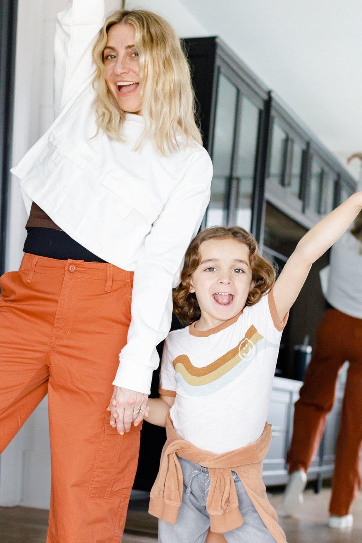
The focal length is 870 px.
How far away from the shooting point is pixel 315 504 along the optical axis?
9.98 ft

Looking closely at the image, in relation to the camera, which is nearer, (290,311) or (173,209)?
(173,209)

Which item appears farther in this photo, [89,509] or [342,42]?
[342,42]

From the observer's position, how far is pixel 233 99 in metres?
3.19

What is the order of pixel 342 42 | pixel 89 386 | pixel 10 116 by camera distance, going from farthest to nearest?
1. pixel 342 42
2. pixel 10 116
3. pixel 89 386

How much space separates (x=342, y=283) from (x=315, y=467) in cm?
65

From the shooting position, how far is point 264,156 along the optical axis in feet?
10.5

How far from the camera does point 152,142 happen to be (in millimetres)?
1773

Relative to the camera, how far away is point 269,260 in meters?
3.11

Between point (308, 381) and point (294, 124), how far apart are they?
0.92 metres

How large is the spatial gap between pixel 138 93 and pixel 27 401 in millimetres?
684

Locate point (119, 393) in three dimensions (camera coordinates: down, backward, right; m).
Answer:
(0.24, -1.67, -0.12)

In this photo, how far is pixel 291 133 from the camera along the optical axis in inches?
124

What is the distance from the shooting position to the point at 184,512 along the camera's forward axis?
5.83ft

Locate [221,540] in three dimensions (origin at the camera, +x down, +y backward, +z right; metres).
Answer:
(0.56, -1.79, 0.08)

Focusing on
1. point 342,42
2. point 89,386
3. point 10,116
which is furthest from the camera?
point 342,42

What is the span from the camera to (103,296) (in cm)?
172

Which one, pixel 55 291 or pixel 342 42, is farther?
pixel 342 42

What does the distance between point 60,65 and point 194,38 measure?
1.40 metres

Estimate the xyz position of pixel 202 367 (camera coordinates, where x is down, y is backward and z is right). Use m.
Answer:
(0.20, -1.79, 0.04)

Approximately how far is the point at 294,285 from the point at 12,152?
1407 mm

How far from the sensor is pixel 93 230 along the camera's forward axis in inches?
67.6

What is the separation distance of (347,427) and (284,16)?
1454 mm
